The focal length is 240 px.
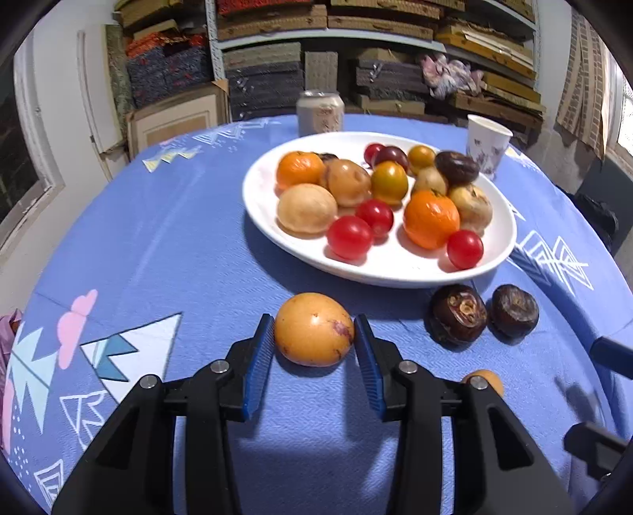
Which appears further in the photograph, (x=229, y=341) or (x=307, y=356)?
(x=229, y=341)

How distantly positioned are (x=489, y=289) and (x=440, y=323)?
0.07 meters

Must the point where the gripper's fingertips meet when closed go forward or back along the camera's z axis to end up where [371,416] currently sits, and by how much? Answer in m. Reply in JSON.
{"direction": "back", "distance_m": 0.024}

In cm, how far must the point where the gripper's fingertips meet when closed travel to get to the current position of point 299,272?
5.4

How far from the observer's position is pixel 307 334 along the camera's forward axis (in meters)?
0.11

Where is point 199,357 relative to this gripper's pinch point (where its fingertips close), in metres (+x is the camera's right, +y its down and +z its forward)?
(-0.070, 0.025, 0.002)

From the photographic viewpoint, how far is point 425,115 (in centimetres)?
104.5

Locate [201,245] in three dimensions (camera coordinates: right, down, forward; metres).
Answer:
(-0.099, -0.014, 0.201)

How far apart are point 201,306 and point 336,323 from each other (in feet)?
0.33

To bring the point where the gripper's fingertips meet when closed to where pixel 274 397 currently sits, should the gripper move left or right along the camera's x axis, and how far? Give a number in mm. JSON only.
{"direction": "left", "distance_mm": 20}

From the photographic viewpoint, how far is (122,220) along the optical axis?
0.24m

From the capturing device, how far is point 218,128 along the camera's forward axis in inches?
17.30

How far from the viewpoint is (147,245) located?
8.14 inches

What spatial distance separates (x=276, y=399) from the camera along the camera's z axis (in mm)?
116

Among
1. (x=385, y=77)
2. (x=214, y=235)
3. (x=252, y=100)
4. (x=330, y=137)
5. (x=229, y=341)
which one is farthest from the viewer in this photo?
(x=252, y=100)

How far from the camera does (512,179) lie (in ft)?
0.95

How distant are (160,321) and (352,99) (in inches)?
55.38

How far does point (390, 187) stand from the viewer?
0.636 ft

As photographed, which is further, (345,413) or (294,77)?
(294,77)

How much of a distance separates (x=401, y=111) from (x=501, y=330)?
1.29 meters

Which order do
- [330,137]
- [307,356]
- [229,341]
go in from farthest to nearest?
[330,137] > [229,341] > [307,356]

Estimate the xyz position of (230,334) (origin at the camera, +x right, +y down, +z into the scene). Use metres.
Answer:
(-0.052, 0.047, 0.143)

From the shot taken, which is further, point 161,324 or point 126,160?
point 126,160

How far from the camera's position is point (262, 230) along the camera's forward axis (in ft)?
0.51

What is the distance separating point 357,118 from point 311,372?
48.0 cm

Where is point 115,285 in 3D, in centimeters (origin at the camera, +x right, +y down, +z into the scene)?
(-18.4, 2.2, 17.2)

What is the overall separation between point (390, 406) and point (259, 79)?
1349mm
